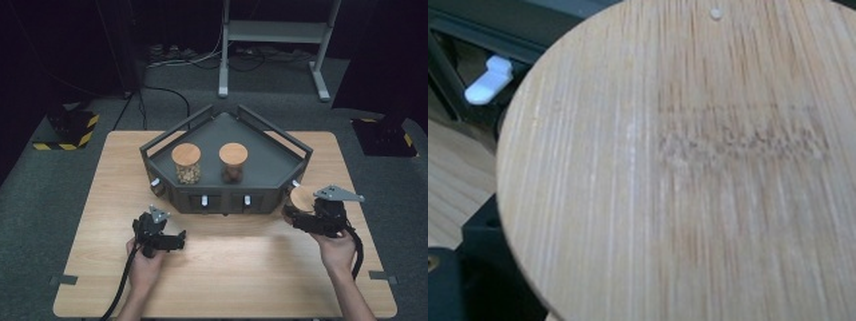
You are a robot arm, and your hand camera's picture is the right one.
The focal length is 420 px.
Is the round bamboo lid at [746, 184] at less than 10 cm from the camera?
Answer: yes
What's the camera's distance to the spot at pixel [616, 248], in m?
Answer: 0.062 m
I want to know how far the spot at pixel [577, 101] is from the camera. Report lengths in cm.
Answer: 7.9 cm
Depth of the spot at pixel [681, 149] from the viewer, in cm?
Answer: 7.1 cm
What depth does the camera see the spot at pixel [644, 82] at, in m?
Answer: 0.080 m
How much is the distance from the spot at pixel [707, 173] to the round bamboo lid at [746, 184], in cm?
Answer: 0.6 cm
